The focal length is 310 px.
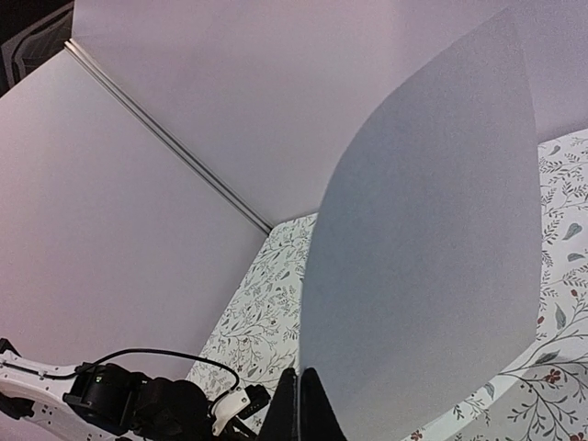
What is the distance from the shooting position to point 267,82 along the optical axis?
603 millimetres

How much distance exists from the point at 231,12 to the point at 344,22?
22.0 centimetres

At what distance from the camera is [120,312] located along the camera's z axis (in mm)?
719

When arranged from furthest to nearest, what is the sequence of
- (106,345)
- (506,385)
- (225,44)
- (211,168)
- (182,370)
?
(211,168) > (182,370) > (106,345) > (225,44) > (506,385)

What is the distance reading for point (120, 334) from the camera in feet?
2.312

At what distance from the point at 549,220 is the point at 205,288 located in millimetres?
854

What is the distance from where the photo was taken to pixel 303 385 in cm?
7.9

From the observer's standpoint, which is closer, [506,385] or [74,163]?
[506,385]

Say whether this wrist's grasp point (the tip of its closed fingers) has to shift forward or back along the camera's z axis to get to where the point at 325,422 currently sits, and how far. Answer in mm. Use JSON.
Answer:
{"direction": "back", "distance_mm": 31}

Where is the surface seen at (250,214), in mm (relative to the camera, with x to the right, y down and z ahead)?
(-148, -15, 1021)

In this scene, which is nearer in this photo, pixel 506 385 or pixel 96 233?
pixel 506 385

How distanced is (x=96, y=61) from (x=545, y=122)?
1132 millimetres

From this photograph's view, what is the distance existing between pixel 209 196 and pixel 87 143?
1.364ft

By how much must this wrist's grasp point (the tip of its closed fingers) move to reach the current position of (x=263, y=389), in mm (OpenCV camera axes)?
(-45, 175, 284)

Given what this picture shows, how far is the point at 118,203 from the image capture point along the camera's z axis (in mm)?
773

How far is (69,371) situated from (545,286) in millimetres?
597

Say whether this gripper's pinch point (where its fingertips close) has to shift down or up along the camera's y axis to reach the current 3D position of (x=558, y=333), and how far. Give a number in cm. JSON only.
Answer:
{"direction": "down", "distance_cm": 6.7}

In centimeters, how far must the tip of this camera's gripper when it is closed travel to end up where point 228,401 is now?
36.3

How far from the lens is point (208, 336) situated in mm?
859

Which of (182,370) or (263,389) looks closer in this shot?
(263,389)

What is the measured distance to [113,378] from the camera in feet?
1.005

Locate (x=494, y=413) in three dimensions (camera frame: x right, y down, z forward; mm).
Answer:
(203, 199, 232)

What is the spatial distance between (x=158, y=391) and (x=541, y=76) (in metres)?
0.663

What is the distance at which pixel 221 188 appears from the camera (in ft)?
3.191

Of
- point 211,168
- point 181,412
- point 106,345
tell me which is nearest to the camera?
point 181,412

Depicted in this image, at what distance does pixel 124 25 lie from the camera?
0.599m

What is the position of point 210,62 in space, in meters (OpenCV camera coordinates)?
(-0.186, -0.343, 0.614)
